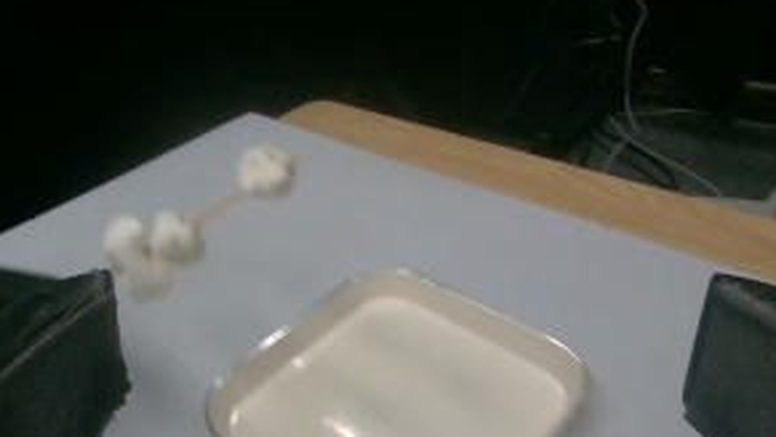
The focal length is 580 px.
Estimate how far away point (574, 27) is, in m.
1.469
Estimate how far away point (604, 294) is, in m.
0.341
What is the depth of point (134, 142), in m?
0.975
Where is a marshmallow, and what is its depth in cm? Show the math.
Position in the image: (177, 241)
Edge pixels: (150, 237), (198, 237)
Size in pixels = 198 − 150 = 48 px
Actual size ≈ 1.7 cm
Distance = focal length × actual size / size in pixels = 580 × 1.7 / 48 = 20.5 cm
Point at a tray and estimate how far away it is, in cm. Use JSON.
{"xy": [393, 409], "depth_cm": 29.4}
